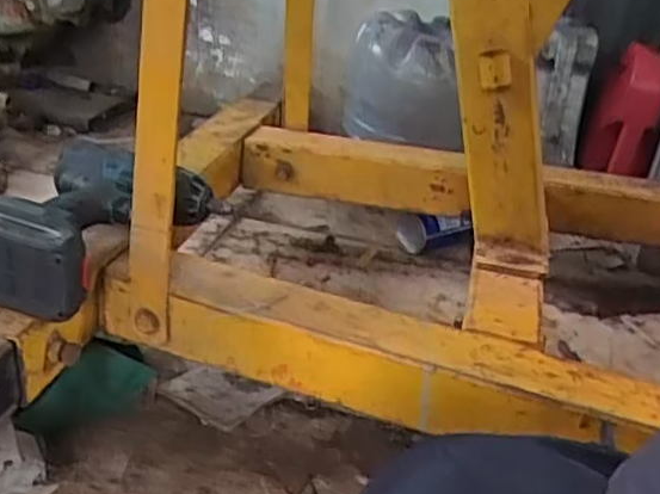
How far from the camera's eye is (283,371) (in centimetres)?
67.2

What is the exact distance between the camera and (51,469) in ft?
2.263

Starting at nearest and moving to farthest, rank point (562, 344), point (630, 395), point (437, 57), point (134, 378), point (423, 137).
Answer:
point (630, 395) → point (134, 378) → point (562, 344) → point (437, 57) → point (423, 137)

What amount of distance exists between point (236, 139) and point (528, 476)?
709 millimetres

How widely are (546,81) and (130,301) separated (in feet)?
2.381

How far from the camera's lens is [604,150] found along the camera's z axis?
3.804ft

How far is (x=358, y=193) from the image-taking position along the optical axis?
1.033m

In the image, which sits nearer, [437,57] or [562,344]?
[562,344]

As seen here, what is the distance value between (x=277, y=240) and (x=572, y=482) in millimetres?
772

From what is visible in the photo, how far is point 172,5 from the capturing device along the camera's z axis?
615 millimetres

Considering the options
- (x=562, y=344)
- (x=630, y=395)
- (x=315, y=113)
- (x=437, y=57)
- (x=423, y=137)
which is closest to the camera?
(x=630, y=395)

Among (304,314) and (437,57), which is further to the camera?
(437,57)

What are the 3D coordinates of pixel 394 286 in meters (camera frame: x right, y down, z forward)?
(0.090, 0.056, 1.048)

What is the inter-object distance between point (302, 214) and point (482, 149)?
457mm

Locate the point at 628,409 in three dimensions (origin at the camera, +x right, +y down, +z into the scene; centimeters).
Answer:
(23.6, 12.9, 58.9)

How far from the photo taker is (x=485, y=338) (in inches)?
25.90

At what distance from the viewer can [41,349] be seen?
61.9 cm

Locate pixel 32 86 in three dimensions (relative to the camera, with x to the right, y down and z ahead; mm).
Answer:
(-527, -283, 1368)

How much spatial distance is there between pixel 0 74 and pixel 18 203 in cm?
80.4

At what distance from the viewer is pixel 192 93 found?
1.498 m

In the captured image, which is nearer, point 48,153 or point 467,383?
point 467,383

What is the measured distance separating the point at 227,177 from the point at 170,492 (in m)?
0.417

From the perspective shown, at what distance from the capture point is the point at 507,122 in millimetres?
734
